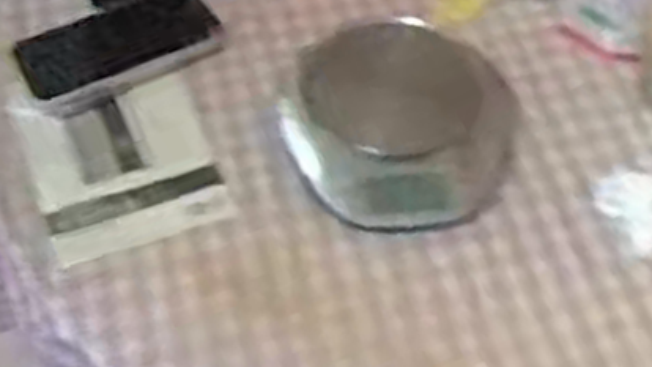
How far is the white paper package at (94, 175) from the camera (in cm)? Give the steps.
Endpoints: (16, 81), (73, 265)
Real size ~ 14.3 cm
Size in the image = sqrt((73 - 16)**2 + (265 - 81)**2) = 193 px
Focal length ~ 1240 px
Depth = focal length * real size / size in the image = 1240 * 14.3 / 193 = 91.9 cm
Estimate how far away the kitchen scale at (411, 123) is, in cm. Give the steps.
Endpoints: (279, 123), (517, 123)
Real size ~ 17.9 cm
Size in the image = 517 - 279 = 238 px
Depth = focal length * real size / size in the image = 1240 * 17.9 / 238 = 93.3 cm
